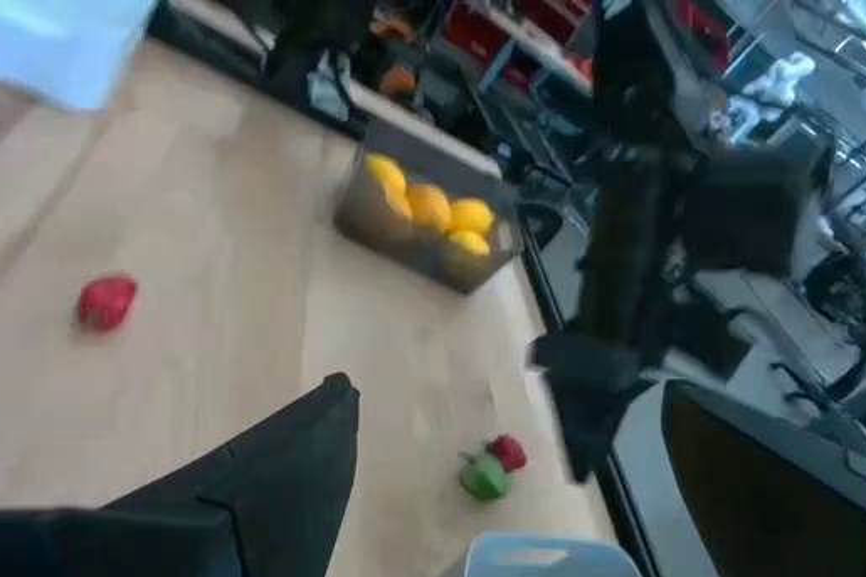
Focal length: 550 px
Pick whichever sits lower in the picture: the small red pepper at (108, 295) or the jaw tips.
The jaw tips.
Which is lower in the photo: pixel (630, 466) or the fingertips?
Pixel (630, 466).
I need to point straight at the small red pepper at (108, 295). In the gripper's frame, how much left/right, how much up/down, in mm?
225 mm left, 53 mm down.
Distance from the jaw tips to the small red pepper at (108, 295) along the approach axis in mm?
213 mm.
